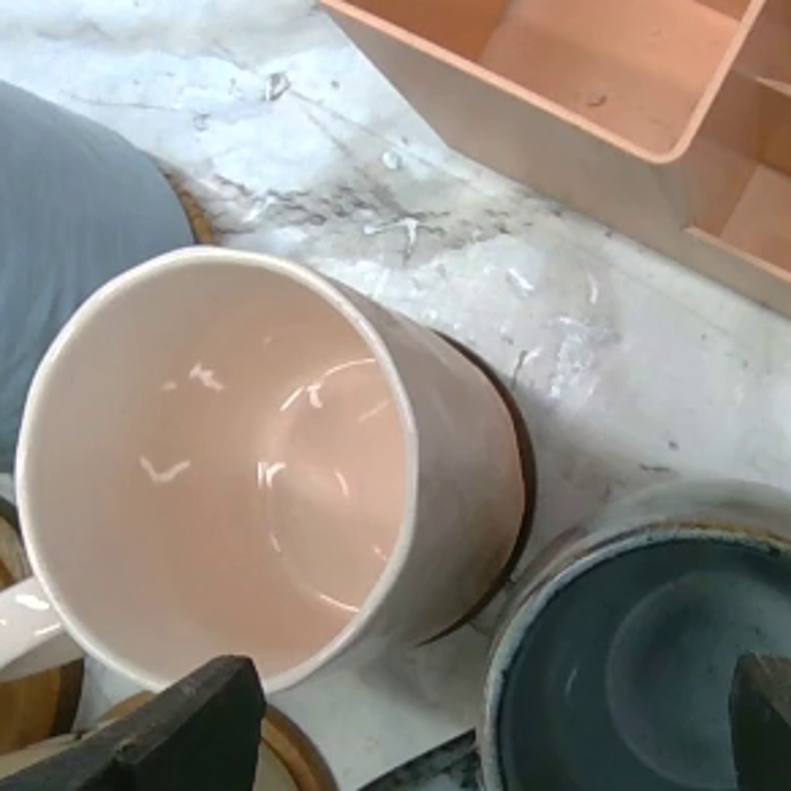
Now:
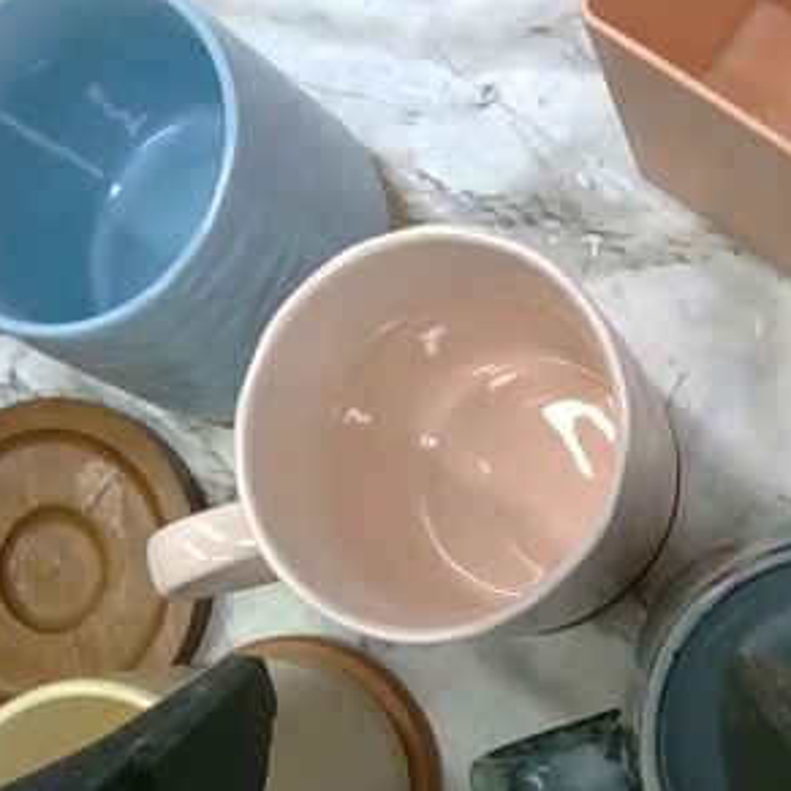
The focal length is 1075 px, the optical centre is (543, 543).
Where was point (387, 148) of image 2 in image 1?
[182, 157]
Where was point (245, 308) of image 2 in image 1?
[28, 361]
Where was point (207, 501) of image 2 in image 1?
hidden
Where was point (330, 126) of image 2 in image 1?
[103, 147]
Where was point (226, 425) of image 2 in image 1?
hidden
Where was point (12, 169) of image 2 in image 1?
out of view
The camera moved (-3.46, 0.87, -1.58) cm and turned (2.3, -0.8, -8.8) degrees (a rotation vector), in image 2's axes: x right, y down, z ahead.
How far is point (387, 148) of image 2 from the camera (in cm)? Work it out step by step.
Same point in image 1: (182, 157)
Lens distortion: small
Without the rotation = (182, 157) rotated by (-2.3, 0.8, 8.8) degrees = (262, 158)
Parallax in x = 262 - 387 = -125 px
Pixels from centre = 262 - 543 = -281 px
Depth = (focal length * move right - pixels from centre * move ahead) / parallax = (1075 * (-3.46) - (-281) * (-1.58)) / (-125) = (-3719.5 - 443.98) / (-125) = -4163.48 / (-125) = 33.3 cm
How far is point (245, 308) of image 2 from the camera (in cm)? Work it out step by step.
Same point in image 1: (28, 361)
Lens distortion: small
Without the rotation = (28, 361) rotated by (-2.3, 0.8, 8.8) degrees = (80, 332)
Parallax in x = 80 - 245 = -165 px
Pixels from centre = 80 - 543 = -463 px
Depth = (focal length * move right - pixels from centre * move ahead) / parallax = (1075 * (-3.46) - (-463) * (-1.58)) / (-165) = (-3719.5 - 731.54) / (-165) = -4451.04 / (-165) = 27.0 cm
